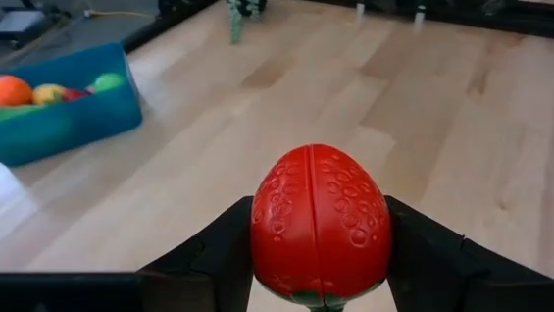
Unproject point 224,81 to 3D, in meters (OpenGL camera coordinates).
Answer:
(-0.077, 0.108, -0.464)

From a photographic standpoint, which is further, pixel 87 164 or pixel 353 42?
pixel 353 42

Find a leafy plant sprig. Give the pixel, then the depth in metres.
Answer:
(235, 13), 0.571 metres

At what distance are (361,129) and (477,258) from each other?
12.39 inches

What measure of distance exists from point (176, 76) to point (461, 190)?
0.411 meters

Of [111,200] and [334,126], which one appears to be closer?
[111,200]

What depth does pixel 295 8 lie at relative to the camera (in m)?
0.617

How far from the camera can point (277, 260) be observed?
7.7cm

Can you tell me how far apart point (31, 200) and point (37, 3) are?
3839mm

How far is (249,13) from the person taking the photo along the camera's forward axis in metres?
0.590

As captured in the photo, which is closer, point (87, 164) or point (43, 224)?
point (43, 224)

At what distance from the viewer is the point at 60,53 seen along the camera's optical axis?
2426 mm

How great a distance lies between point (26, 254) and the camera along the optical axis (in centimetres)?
29.5

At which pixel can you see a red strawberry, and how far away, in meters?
[321,227], 0.075 meters

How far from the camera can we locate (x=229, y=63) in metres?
0.500

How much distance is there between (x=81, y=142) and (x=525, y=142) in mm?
510

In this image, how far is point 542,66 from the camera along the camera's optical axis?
420mm

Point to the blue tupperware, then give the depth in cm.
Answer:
[56,125], 36.5 cm

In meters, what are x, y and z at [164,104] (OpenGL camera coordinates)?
(-0.156, 0.071, -0.441)

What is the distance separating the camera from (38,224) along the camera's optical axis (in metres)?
0.318
